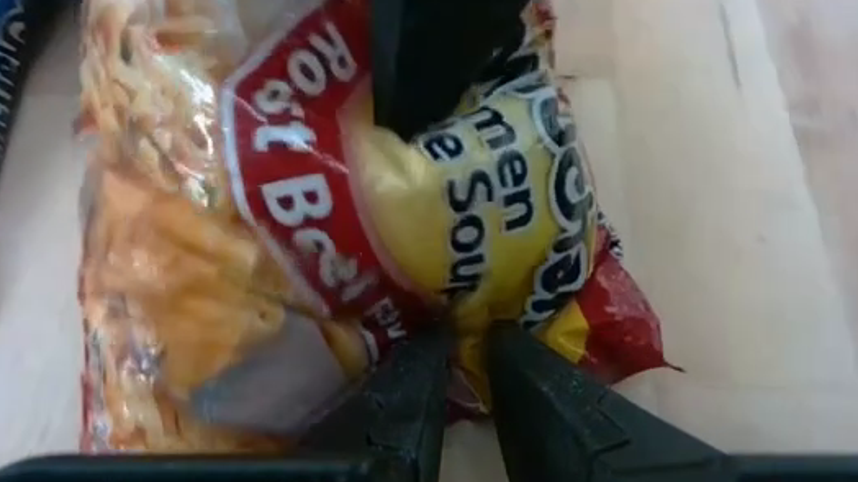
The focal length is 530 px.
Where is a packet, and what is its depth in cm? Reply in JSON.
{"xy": [295, 236], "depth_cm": 7.6}
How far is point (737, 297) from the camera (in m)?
0.109
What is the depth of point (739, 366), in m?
0.100
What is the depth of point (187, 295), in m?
0.076
